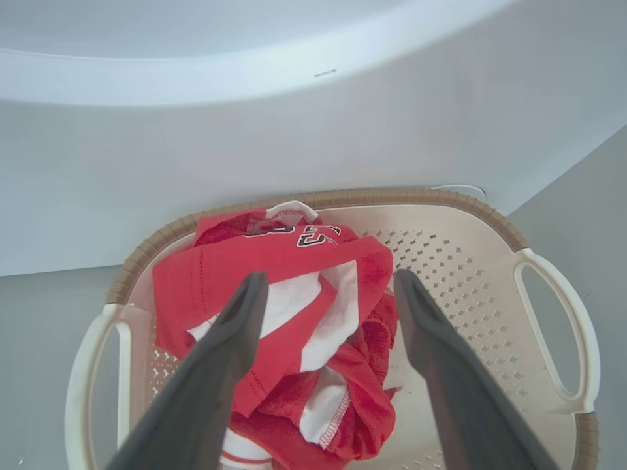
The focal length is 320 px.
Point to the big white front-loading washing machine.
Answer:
(173, 163)

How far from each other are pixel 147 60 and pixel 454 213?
0.232 m

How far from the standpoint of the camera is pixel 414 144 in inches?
8.35

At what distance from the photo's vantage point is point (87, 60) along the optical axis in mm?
162

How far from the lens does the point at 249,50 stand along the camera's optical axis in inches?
6.00

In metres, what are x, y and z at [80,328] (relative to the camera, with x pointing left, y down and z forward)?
(0.221, 0.088, 0.302)

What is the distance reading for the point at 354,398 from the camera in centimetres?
21.7

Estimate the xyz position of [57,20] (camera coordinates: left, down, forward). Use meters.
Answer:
(0.114, -0.095, 0.143)

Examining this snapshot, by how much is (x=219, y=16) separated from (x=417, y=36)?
0.087 metres

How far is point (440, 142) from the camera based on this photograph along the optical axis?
8.25 inches

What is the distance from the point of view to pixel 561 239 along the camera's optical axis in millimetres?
403

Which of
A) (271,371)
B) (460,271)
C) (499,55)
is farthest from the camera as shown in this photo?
(460,271)

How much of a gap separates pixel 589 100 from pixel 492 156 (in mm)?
64

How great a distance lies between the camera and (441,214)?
26.1 centimetres

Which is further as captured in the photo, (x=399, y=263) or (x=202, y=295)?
(x=399, y=263)

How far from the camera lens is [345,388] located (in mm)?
223

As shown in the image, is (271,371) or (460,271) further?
(460,271)

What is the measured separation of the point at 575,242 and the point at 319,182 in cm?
38.7
